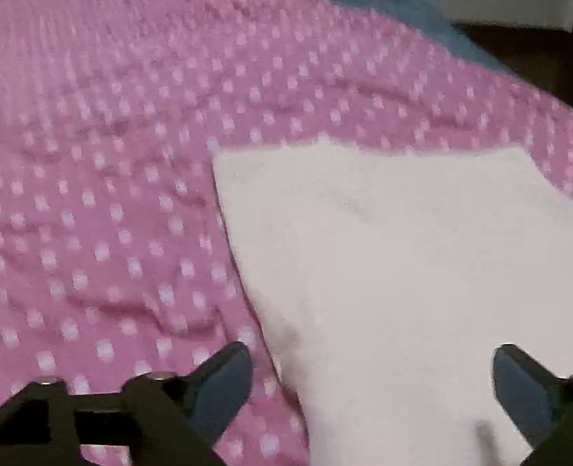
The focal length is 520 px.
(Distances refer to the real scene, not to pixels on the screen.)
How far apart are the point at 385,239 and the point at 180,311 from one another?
5.18 inches

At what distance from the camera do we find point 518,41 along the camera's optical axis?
2.511 m

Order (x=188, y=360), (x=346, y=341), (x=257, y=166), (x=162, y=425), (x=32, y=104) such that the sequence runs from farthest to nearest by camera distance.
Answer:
1. (x=32, y=104)
2. (x=257, y=166)
3. (x=188, y=360)
4. (x=346, y=341)
5. (x=162, y=425)

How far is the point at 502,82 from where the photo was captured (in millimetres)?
592

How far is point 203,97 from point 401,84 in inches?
7.54

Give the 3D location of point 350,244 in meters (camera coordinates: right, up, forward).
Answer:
(0.038, -0.007, 0.308)

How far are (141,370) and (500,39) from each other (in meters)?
2.779

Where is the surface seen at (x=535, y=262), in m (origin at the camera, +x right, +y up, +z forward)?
(0.153, -0.019, 0.293)

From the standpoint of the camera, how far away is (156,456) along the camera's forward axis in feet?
0.251

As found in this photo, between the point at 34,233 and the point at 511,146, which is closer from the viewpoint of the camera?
the point at 34,233

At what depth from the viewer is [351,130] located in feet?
1.396

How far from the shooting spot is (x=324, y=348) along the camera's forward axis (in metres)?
0.234

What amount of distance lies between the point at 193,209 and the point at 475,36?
2.552m

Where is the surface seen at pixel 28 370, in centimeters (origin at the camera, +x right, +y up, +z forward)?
(-14.0, -7.2, 24.3)

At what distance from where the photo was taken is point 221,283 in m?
0.308

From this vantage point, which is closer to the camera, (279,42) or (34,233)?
(34,233)

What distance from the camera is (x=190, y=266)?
1.061ft

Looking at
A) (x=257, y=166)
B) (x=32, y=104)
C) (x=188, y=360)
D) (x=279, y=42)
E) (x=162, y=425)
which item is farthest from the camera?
(x=279, y=42)

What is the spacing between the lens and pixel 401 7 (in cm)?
98.1

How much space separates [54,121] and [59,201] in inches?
4.01

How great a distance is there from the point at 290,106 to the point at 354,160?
85 millimetres

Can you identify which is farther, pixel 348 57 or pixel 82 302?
pixel 348 57

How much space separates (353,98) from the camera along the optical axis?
0.451 meters
